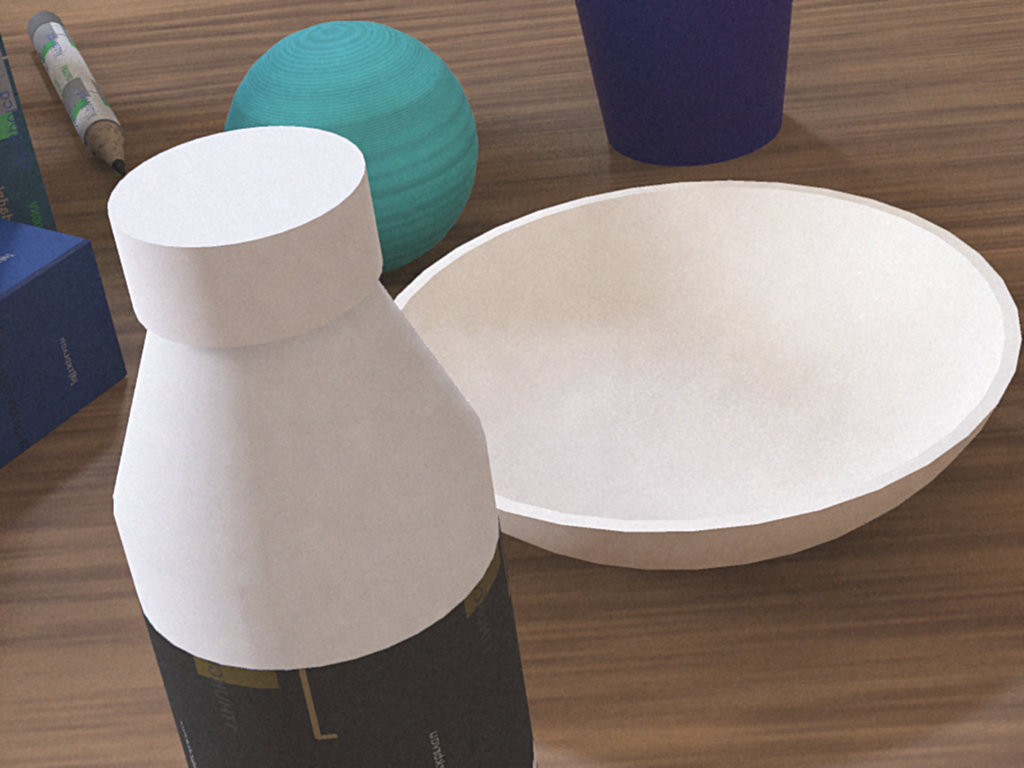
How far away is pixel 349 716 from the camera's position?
0.23 meters

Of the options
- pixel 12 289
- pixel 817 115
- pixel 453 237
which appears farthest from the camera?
pixel 817 115

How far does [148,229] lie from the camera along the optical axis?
0.678 ft

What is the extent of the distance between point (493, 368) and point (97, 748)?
11.9cm

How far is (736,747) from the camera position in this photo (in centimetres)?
31.2

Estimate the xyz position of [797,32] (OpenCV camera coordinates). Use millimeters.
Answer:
(87, -107, 561)

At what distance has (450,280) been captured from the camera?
399mm

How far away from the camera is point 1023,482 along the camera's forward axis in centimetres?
36.3

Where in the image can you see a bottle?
(304,477)

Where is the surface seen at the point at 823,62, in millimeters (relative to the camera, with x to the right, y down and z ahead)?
(91, -94, 541)

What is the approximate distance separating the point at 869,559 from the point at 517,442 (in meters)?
0.08

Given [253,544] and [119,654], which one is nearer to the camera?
[253,544]

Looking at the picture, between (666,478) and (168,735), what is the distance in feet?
0.36

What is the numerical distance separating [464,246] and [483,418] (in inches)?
1.64

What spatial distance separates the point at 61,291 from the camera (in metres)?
0.41

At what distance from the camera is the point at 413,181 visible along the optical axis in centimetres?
43.1

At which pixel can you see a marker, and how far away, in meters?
(78, 89), 0.560 meters

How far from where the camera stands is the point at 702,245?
416 mm

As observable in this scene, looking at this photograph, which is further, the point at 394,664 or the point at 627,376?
the point at 627,376
